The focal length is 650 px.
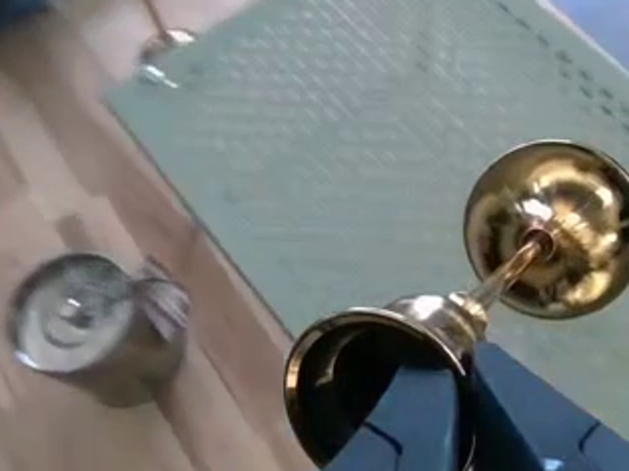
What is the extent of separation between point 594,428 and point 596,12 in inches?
70.83

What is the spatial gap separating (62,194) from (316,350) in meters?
0.473

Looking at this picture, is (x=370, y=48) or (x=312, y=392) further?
(x=370, y=48)

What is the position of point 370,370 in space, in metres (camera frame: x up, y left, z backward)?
(-0.024, -0.010, -0.112)

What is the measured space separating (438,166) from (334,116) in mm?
63

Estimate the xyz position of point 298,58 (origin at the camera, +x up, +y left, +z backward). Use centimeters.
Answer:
(9.9, 0.7, -37.0)

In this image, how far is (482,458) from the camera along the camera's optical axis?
8.4 centimetres

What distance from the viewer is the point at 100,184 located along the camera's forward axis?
1.766 feet

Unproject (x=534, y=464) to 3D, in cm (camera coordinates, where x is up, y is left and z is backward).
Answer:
(-2.4, -2.3, -6.3)

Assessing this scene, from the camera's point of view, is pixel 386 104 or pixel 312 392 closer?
pixel 312 392

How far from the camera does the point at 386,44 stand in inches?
14.38

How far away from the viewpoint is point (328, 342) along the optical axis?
111 mm

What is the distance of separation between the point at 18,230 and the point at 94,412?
16.2 centimetres

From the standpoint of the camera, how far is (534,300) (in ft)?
0.495

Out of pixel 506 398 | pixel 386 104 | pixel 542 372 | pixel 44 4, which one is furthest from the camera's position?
pixel 44 4

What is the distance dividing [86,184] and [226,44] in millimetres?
215

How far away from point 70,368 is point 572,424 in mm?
355

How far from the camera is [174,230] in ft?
1.674

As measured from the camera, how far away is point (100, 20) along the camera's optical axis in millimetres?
615

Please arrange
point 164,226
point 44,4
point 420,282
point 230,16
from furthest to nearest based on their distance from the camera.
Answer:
point 44,4
point 164,226
point 230,16
point 420,282

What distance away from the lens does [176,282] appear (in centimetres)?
49.1

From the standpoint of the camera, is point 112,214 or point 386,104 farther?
point 112,214

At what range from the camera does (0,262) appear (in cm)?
52.1
